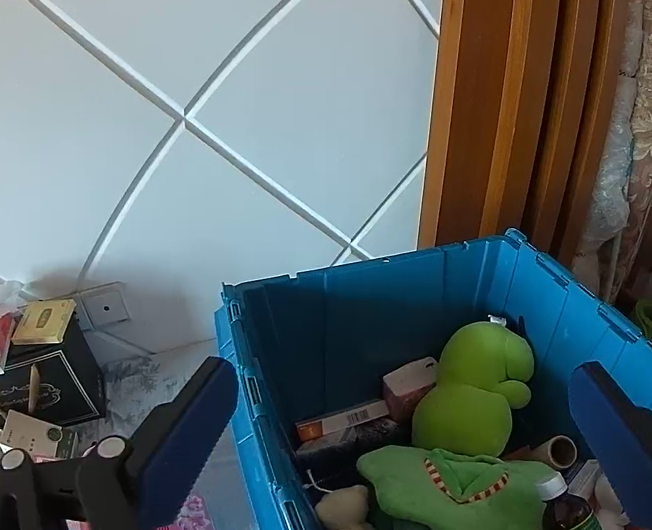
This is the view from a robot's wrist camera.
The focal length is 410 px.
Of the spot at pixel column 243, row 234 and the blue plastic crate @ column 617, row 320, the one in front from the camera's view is the blue plastic crate @ column 617, row 320.
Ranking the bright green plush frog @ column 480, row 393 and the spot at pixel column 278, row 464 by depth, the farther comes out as the bright green plush frog @ column 480, row 393.
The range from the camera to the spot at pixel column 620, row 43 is 64 centimetres.
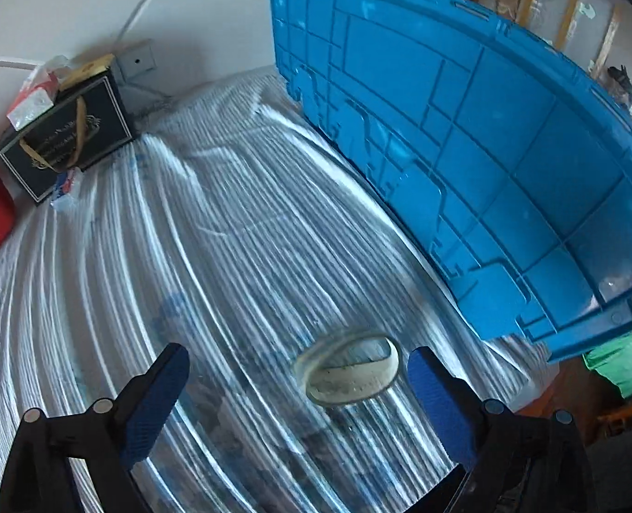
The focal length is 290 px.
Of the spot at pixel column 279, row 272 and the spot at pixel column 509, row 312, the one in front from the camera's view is the spot at pixel column 509, row 312.
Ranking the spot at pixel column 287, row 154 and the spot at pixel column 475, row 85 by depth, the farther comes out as the spot at pixel column 287, row 154.
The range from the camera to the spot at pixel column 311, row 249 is 37 centimetres.
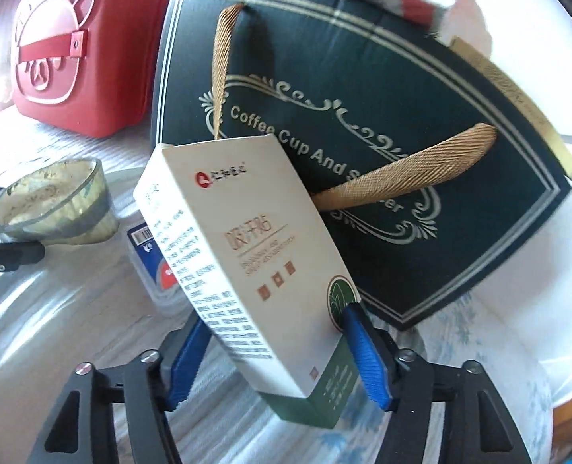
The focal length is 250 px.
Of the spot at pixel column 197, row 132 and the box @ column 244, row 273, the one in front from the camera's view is the box @ column 244, row 273.
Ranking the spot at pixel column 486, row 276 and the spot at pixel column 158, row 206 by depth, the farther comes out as the spot at pixel column 486, row 276.
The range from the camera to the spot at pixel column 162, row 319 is 13 centimetres.
